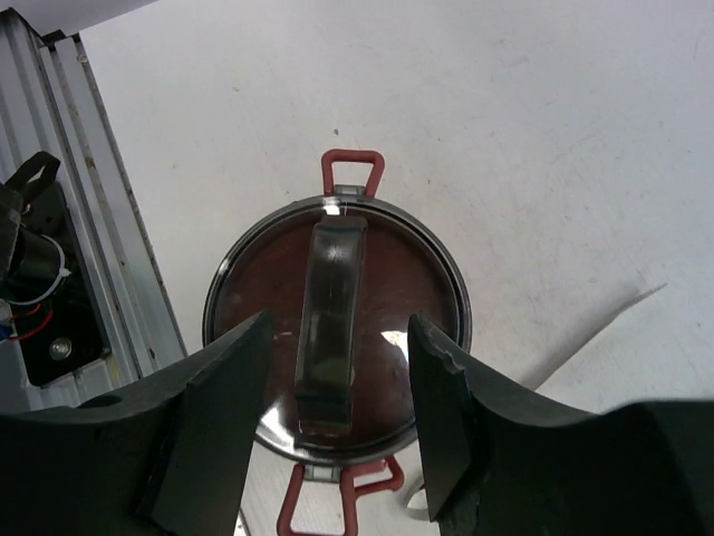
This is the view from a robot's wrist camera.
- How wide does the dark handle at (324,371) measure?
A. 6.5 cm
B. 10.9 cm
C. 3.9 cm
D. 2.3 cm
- D
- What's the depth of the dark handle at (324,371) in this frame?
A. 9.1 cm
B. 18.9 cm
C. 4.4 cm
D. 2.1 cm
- B
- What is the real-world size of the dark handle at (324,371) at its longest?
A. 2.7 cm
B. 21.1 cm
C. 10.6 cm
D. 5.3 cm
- C
